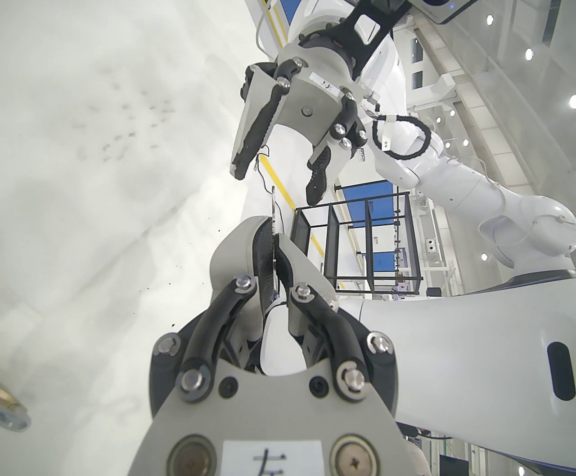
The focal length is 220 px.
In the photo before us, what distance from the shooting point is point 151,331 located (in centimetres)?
20.4

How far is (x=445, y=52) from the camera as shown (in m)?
5.24

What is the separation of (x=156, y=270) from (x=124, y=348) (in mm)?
73

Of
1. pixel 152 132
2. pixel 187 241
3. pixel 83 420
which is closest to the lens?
pixel 83 420

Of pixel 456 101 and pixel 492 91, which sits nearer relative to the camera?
pixel 492 91

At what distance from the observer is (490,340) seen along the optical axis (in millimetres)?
296

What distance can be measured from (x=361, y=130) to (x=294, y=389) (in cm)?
16.7

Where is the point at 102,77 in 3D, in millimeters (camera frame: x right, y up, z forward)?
(-150, 135, 167)

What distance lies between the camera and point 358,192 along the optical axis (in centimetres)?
439.4

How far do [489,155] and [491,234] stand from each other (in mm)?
6732

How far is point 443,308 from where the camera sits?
0.37m

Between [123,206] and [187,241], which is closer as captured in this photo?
[123,206]

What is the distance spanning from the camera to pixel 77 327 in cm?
14.9

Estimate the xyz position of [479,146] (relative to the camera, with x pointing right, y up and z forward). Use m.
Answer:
(5.016, 2.308, 5.070)

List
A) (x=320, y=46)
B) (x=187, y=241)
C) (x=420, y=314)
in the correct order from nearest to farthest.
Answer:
(x=320, y=46), (x=187, y=241), (x=420, y=314)

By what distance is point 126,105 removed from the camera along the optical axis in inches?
7.35

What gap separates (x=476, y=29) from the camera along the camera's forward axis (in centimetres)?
455.5

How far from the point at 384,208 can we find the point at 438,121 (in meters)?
3.90

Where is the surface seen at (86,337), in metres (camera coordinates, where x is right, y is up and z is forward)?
(-0.147, -0.075, 0.154)

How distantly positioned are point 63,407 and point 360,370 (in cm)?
20.8

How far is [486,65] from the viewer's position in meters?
4.72

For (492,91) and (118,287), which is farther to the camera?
(492,91)

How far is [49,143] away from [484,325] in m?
0.54
